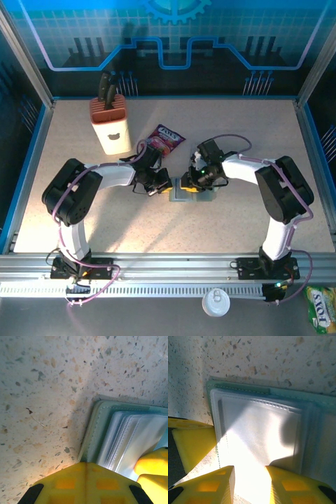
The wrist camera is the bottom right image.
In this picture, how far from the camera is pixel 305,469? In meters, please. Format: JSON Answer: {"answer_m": 0.084}
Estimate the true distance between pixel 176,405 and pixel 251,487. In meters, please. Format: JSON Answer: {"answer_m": 0.132}
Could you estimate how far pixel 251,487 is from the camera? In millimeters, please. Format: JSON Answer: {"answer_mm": 119}
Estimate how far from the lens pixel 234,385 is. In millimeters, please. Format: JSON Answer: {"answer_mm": 97}
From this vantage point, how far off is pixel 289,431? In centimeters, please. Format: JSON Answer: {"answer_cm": 7.7}
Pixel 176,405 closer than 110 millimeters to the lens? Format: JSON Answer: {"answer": false}
